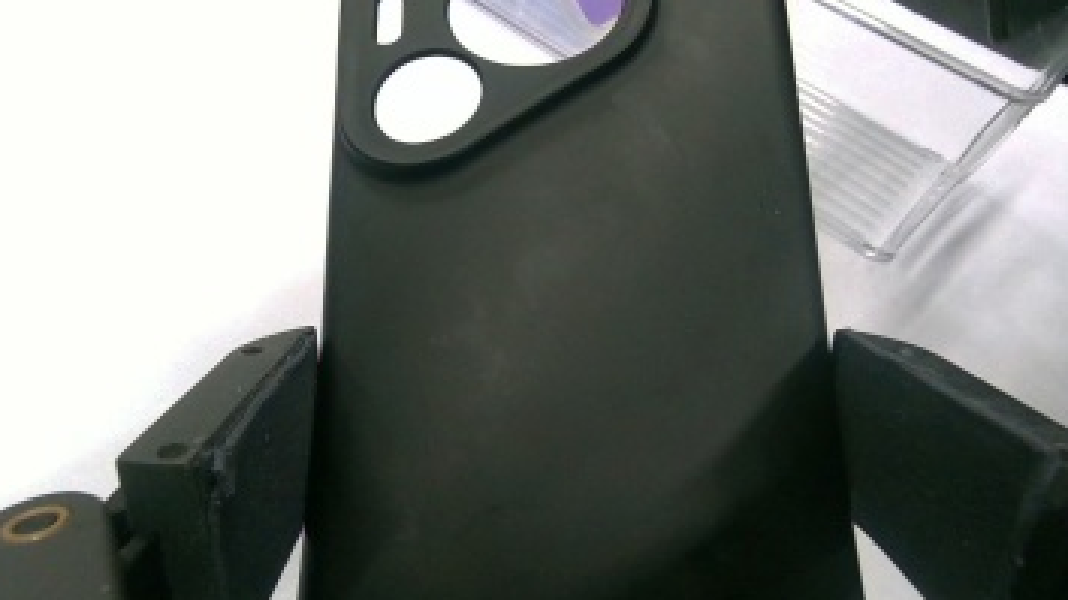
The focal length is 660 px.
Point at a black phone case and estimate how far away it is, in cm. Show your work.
Location: (580, 544)
Opposite edges: (321, 358), (828, 358)
Apparent size = 828 - 321 = 507 px
Actual size ≈ 6.8 cm
Distance from the camera = focal length * actual size / apparent size = 660 * 6.8 / 507 = 8.9 cm
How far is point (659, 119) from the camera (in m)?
0.10
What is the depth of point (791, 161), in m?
0.09
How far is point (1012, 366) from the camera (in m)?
0.23
